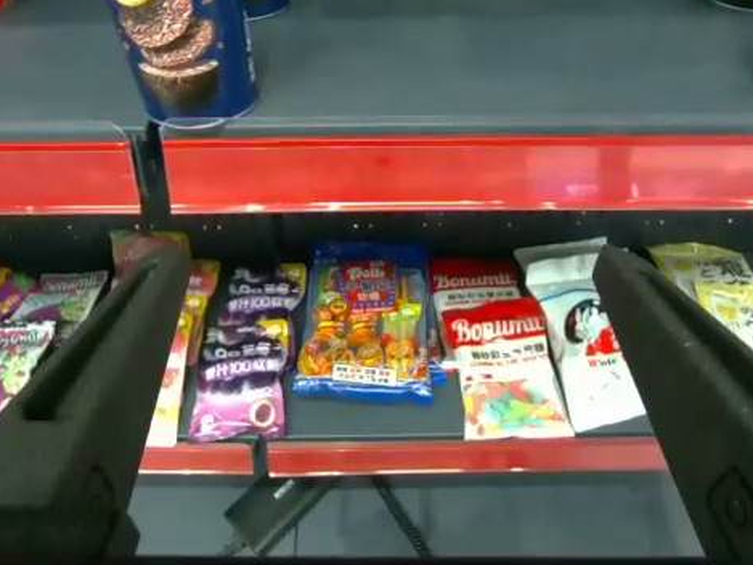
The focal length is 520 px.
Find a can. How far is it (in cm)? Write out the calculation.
Position in the image: (183, 29)
Endpoints: (128, 62), (250, 38)
Size in pixels = sqrt((250 - 128)^2 + (62 - 38)^2) = 124 px
Real size ≈ 6.3 cm
Depth = focal length * real size / size in pixels = 520 * 6.3 / 124 = 26.4 cm
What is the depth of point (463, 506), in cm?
93.1
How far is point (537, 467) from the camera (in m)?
0.621
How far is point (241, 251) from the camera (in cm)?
75.7
